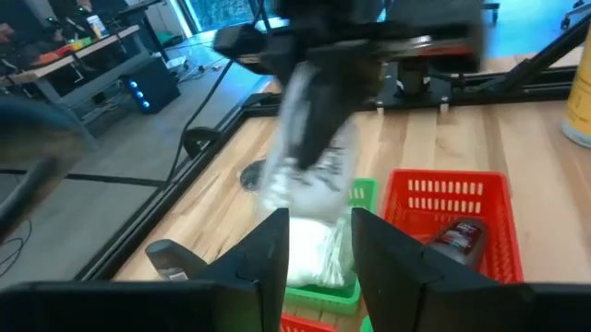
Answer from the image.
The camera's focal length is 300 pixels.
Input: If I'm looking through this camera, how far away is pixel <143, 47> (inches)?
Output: 142.0in.
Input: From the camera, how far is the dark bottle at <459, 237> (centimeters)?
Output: 28.3cm.
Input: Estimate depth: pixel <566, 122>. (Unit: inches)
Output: 15.1in.
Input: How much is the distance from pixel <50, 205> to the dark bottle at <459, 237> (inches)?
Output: 120.4in.
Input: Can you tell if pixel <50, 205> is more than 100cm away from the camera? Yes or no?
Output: Yes.
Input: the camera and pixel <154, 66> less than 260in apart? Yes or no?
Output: Yes.
